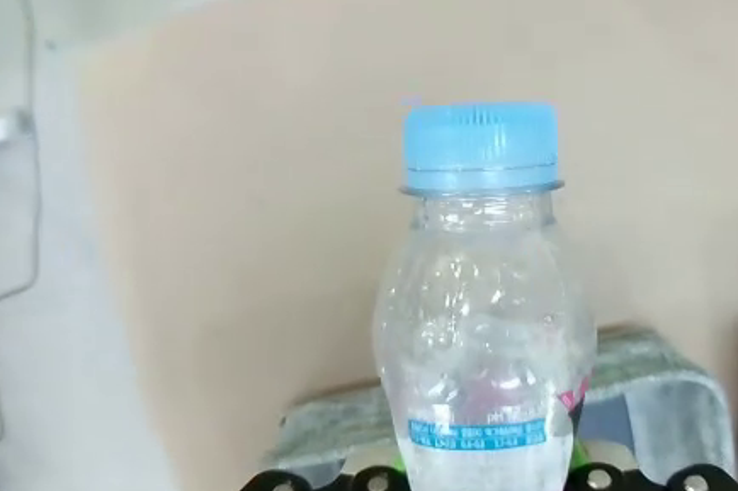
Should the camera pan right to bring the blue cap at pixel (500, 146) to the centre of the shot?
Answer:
yes
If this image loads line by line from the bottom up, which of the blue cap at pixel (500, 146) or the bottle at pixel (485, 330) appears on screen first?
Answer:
the bottle
